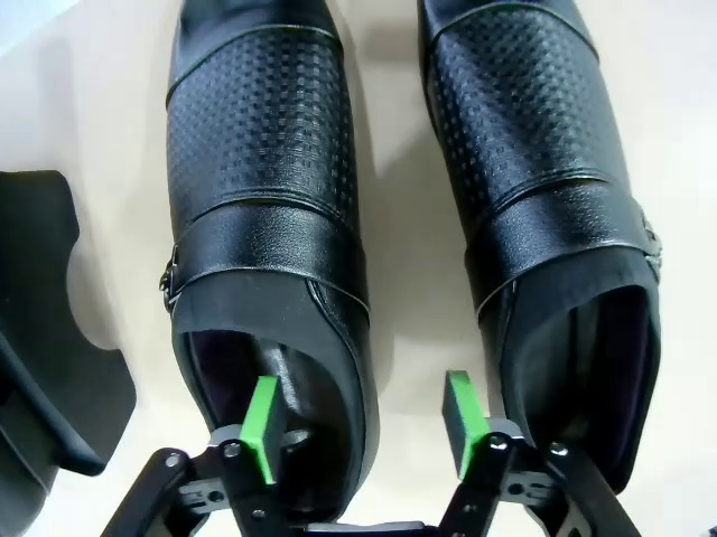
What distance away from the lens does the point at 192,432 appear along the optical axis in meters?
0.255

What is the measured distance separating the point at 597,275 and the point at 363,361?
0.077 meters

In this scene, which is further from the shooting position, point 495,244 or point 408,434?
point 408,434

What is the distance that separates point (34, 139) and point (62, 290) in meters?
0.103

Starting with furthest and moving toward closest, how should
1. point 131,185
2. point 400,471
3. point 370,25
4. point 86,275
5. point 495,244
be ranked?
point 400,471 > point 86,275 > point 131,185 > point 370,25 > point 495,244

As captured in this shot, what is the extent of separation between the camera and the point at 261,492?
85 millimetres

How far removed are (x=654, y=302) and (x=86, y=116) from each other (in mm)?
287

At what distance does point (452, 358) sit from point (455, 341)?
1.1cm

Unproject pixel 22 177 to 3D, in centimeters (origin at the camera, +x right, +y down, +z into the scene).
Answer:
(-17.9, -5.3, 15.9)

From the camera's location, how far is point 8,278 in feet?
0.488

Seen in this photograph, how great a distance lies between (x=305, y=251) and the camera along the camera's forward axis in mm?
121

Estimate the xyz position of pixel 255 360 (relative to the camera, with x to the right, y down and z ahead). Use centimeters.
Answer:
(-3.7, 3.0, 14.1)

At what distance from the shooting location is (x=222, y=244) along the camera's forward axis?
12.0cm

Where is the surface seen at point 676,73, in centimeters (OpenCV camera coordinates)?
(17.5, -11.2, 15.3)

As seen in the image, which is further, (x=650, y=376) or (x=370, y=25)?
(x=370, y=25)

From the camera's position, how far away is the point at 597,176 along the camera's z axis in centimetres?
11.3

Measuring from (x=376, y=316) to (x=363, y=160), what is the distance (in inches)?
3.18

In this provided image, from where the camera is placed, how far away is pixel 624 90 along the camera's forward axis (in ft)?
0.532

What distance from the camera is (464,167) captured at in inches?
5.50

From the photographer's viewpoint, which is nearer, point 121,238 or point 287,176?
point 287,176

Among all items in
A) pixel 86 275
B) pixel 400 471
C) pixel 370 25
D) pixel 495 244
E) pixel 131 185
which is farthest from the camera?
pixel 400 471

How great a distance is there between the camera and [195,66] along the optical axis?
0.463 ft

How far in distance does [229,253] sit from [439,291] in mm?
121
